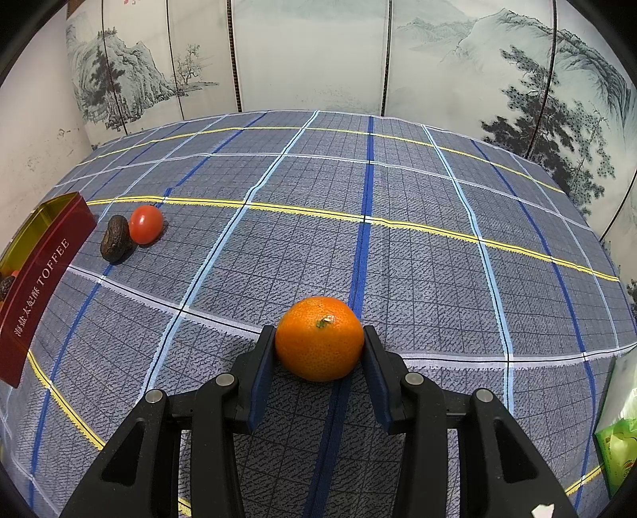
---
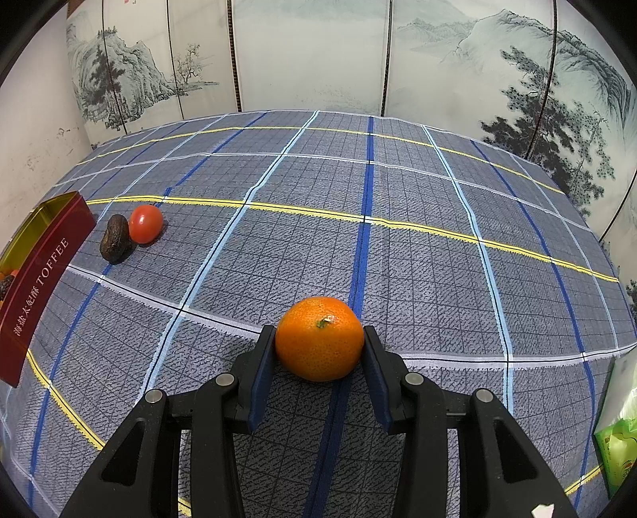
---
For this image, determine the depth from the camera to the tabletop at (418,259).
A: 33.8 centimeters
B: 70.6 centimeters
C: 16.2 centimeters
C: 16.2 centimeters
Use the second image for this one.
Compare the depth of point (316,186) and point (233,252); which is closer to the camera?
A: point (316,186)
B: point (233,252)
B: point (233,252)
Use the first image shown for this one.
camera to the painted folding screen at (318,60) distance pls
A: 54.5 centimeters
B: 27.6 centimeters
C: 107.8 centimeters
A: 54.5 centimeters
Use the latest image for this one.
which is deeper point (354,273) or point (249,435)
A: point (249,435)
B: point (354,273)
B: point (354,273)
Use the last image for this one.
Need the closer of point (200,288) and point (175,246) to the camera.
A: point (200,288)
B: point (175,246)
A: point (200,288)
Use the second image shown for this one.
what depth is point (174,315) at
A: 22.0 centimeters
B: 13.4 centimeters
B: 13.4 centimeters
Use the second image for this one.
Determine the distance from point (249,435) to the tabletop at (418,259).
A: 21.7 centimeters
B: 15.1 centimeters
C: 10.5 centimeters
B: 15.1 centimeters
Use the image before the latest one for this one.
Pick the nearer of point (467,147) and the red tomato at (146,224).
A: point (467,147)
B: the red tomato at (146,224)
B: the red tomato at (146,224)
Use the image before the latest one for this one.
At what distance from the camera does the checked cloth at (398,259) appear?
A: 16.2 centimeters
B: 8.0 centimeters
A: 16.2 centimeters
